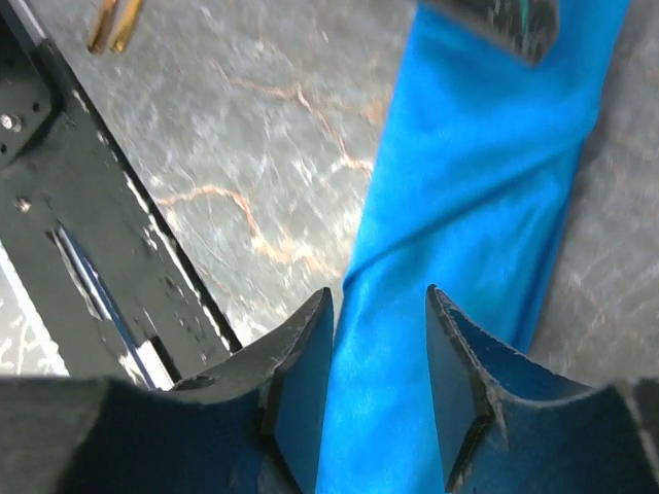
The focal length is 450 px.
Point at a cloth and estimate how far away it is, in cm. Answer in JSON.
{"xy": [490, 120], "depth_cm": 18.4}
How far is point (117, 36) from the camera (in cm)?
27.1
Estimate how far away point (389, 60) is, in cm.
21.2
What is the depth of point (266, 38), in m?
0.236
